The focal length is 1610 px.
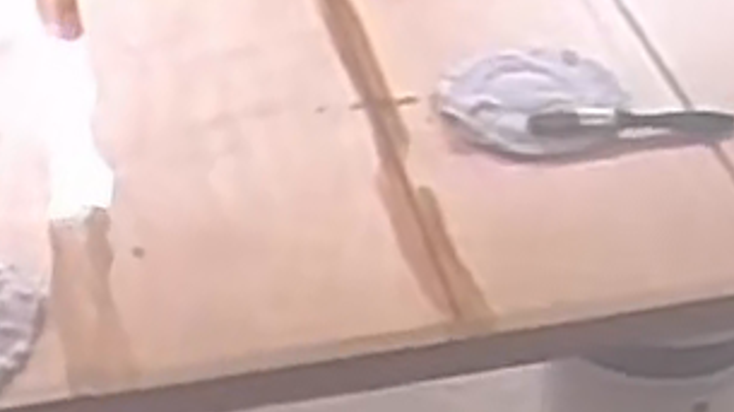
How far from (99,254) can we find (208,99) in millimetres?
212

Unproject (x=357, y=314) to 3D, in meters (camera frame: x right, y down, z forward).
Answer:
(-0.008, 0.085, 1.253)

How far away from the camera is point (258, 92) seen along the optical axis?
1.568 m

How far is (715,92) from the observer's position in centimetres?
144.9

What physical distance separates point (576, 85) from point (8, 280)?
1.766 feet

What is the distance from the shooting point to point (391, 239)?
4.328ft

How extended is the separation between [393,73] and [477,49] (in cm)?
8.9

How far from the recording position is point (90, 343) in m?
1.277

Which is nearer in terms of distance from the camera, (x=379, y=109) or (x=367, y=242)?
(x=367, y=242)

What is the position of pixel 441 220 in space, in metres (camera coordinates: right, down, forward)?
(0.062, 0.012, 1.349)

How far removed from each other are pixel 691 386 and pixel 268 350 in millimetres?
664

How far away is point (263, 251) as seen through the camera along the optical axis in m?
1.311

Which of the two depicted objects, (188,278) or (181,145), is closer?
(188,278)

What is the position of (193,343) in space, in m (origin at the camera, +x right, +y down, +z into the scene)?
(-0.133, 0.105, 1.230)

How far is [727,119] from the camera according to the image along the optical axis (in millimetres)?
1441

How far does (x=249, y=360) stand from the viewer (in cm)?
121.4

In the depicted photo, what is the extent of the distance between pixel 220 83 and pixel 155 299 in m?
0.326

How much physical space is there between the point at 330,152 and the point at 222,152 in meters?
0.101

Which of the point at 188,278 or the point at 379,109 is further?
the point at 379,109

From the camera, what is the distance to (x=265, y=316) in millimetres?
1249

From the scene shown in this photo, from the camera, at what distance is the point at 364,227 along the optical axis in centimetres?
134.9
